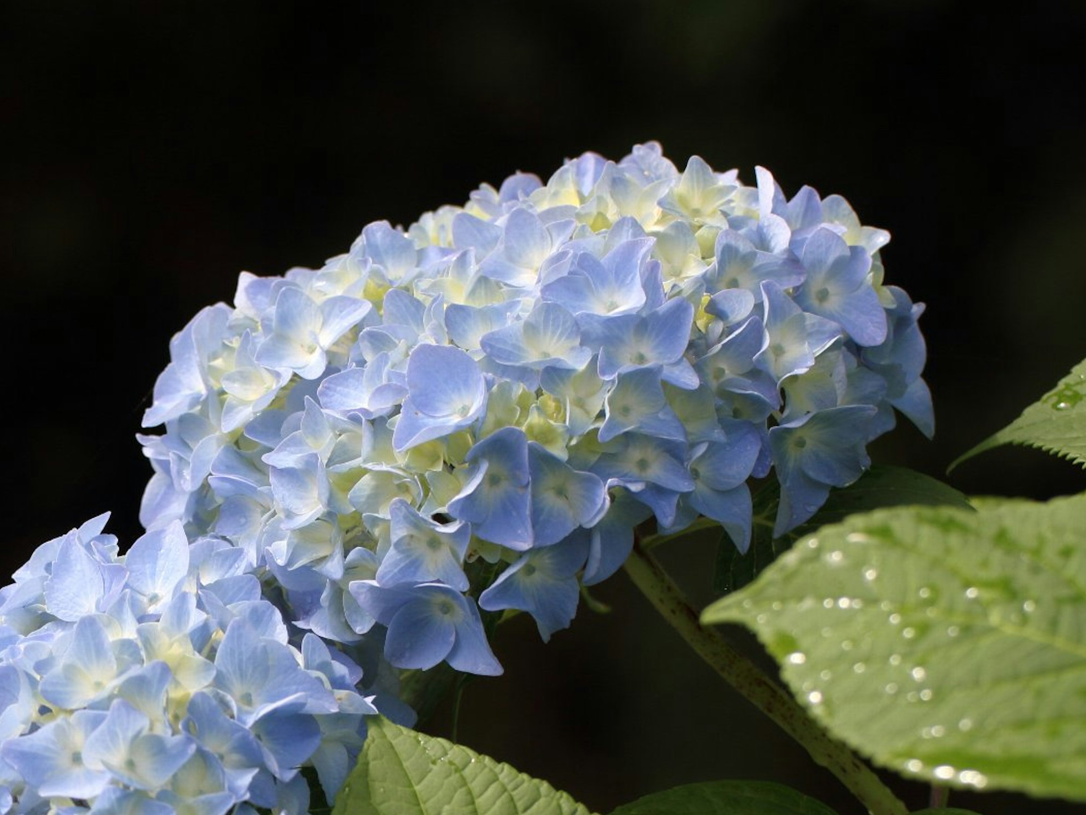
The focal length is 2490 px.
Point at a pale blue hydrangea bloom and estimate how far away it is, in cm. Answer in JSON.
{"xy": [528, 393], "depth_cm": 45.0}
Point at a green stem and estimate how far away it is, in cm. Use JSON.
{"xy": [763, 689], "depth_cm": 50.5}
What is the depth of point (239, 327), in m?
0.500
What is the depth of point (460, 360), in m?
0.447
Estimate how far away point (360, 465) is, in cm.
45.5
